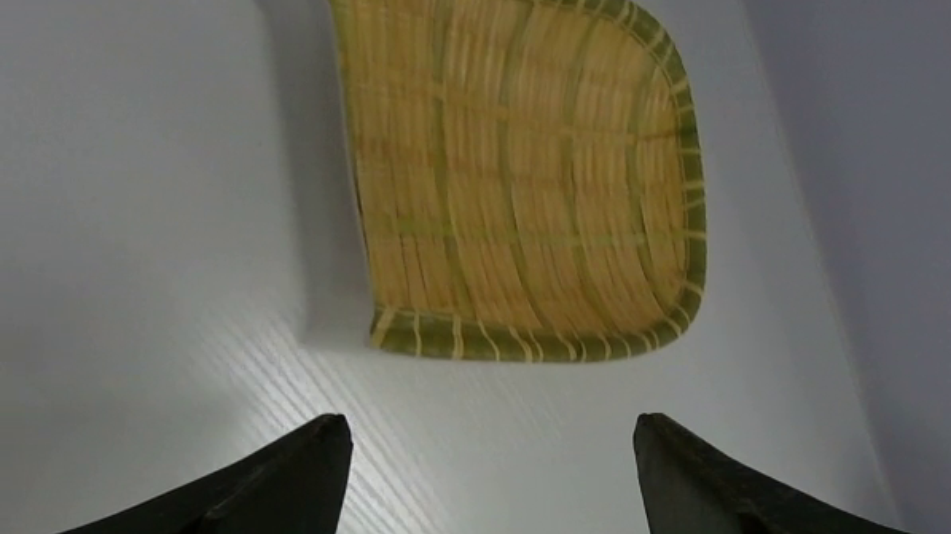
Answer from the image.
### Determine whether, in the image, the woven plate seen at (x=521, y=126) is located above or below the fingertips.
above

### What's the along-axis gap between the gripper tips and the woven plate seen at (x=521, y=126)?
16.9cm

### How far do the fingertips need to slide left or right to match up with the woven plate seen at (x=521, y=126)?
right 1.0cm

